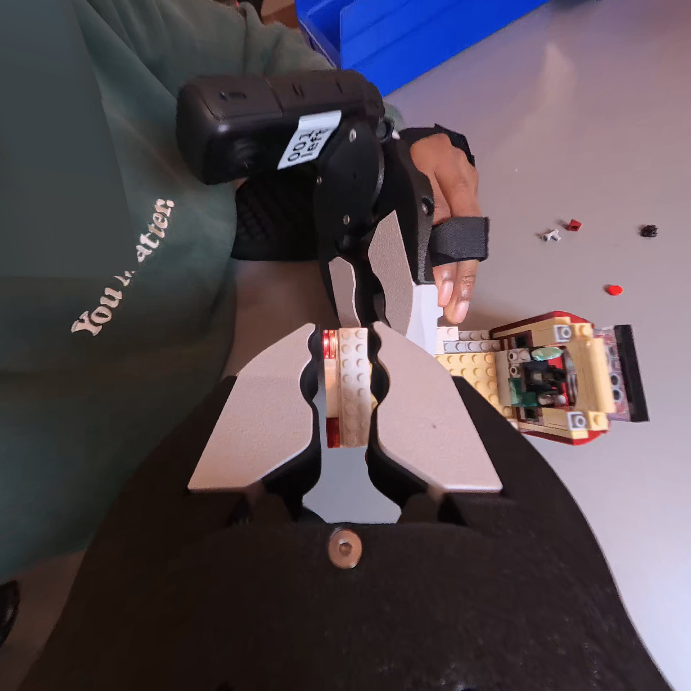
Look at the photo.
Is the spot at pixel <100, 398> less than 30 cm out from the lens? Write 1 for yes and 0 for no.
1
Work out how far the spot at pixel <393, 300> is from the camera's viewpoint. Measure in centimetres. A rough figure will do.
about 16 cm
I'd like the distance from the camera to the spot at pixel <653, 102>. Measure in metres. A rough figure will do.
about 0.27 m
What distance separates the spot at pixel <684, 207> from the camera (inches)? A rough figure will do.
about 9 in
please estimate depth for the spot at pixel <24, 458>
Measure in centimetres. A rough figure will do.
about 17 cm
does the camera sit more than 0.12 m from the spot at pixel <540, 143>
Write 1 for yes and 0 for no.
1
